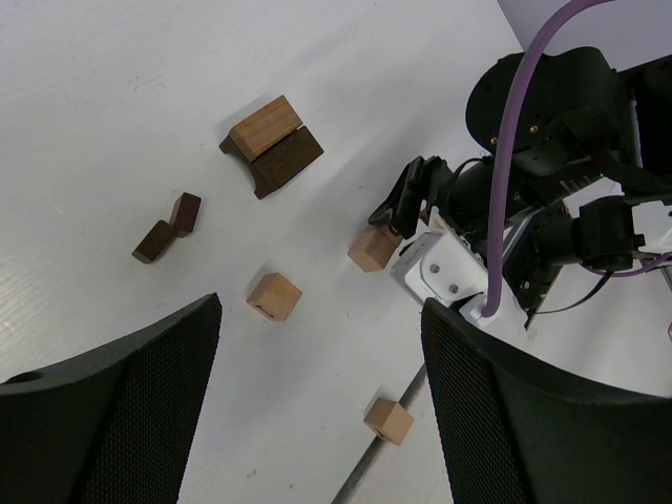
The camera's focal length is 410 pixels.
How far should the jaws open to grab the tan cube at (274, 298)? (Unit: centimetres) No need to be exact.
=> Somewhere near 4 cm.
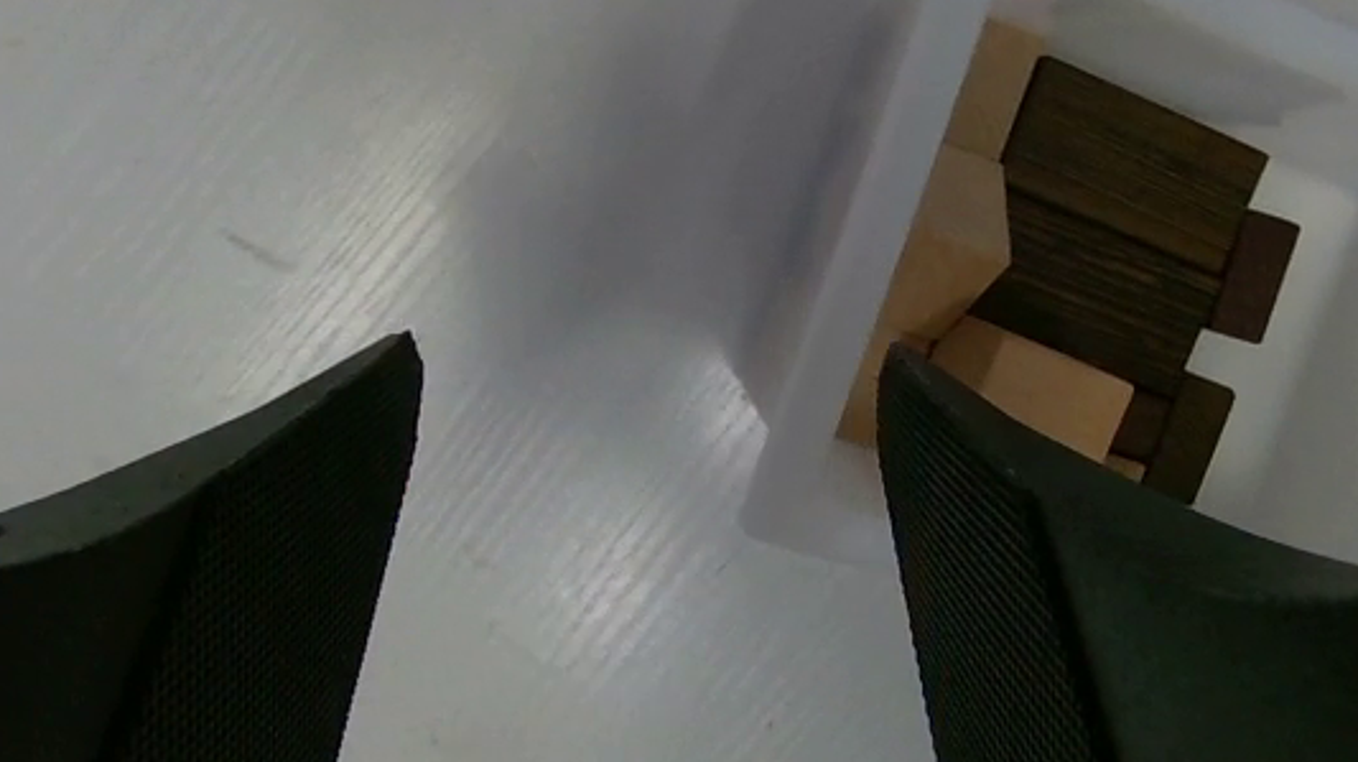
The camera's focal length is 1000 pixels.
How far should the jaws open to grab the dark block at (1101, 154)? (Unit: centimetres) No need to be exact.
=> Somewhere near 3 cm.
